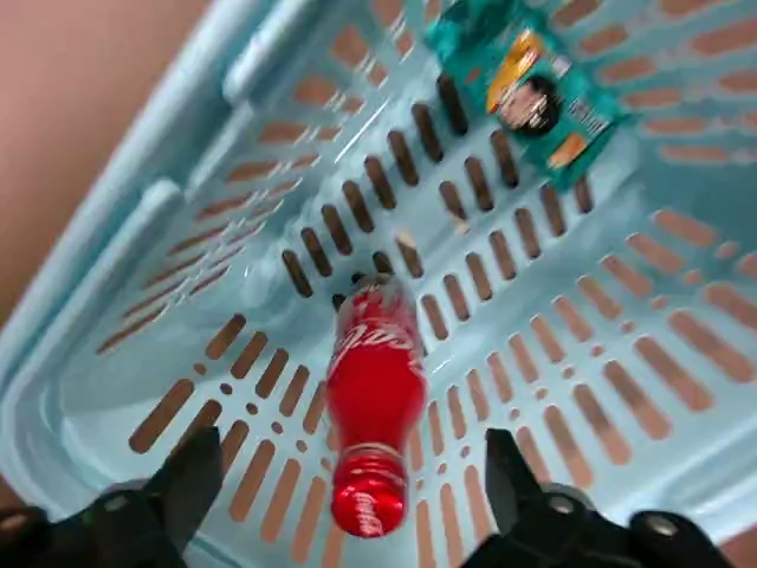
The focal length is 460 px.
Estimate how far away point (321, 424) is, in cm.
31.1
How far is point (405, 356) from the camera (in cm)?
21.7
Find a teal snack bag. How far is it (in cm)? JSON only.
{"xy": [526, 83], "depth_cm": 24.7}
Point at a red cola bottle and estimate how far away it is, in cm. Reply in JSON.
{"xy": [373, 432], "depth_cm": 18.0}
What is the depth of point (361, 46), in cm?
18.5
